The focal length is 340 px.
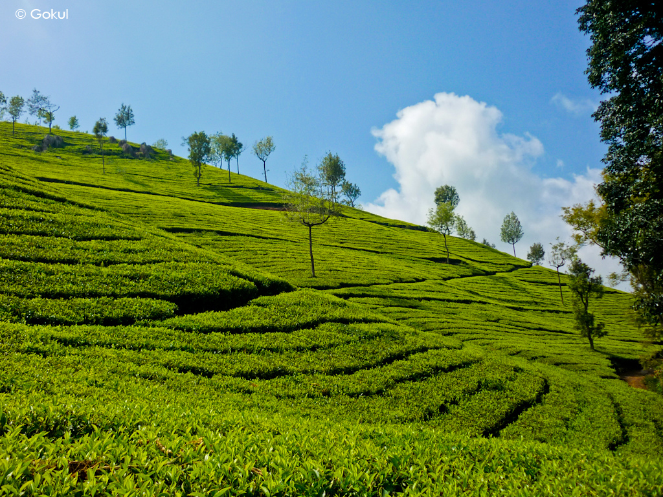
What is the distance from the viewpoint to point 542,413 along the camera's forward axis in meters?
14.6

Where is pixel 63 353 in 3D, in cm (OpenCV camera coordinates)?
(-825, 321, 1034)

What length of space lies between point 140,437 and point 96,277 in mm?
13106

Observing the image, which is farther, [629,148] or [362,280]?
[362,280]

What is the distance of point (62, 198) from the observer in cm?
2623

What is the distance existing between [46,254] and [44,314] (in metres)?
5.87

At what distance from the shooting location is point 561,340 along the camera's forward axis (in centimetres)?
3750

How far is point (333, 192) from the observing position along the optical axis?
46812mm

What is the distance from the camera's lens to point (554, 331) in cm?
4062

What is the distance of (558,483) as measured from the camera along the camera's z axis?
5297 millimetres

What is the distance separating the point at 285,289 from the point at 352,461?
58.5 feet

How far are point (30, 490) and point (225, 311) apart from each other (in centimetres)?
1349

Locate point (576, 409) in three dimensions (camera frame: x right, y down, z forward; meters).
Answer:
(11.81, 7.75, 16.22)

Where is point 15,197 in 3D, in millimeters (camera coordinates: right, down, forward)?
(-21026, -3386, 22422)

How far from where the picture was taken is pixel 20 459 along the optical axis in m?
4.53

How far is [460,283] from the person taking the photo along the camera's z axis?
52562 millimetres

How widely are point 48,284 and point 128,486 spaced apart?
14.0m

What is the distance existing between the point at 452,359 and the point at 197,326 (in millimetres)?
12648

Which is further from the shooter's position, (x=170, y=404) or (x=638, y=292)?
(x=638, y=292)

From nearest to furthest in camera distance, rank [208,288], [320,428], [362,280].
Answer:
[320,428] < [208,288] < [362,280]

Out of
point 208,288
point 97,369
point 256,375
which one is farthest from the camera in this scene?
point 208,288

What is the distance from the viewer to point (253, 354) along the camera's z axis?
13656 millimetres

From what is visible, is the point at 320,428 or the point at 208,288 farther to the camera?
the point at 208,288
